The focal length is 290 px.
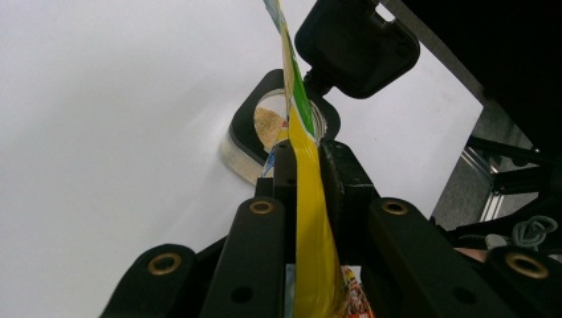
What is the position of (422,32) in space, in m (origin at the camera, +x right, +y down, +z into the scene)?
(0.638, -0.564, 1.274)

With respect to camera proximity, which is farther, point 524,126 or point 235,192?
point 524,126

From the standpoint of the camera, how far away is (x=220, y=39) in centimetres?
30.5

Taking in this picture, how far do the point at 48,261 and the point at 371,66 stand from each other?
27.9 centimetres

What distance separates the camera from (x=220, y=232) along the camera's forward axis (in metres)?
0.26

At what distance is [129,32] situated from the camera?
27.5 cm

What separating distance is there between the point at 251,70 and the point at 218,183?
0.13m

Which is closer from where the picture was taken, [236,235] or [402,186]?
[236,235]

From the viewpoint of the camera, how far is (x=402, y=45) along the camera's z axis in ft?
0.57

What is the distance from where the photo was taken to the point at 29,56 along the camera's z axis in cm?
24.3

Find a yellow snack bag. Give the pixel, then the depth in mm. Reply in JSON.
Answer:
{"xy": [305, 219], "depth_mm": 83}

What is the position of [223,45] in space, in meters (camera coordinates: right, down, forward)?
(-0.060, -0.120, 0.305)

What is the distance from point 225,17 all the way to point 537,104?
1323mm

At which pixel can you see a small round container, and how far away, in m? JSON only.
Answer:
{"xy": [265, 130], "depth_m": 0.289}

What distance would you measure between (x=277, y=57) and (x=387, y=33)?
16.9 centimetres

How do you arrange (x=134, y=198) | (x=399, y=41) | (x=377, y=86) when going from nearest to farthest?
1. (x=399, y=41)
2. (x=377, y=86)
3. (x=134, y=198)

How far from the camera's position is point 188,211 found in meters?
0.26

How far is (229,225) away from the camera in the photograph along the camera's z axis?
0.27 meters

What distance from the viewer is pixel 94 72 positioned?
0.843 feet
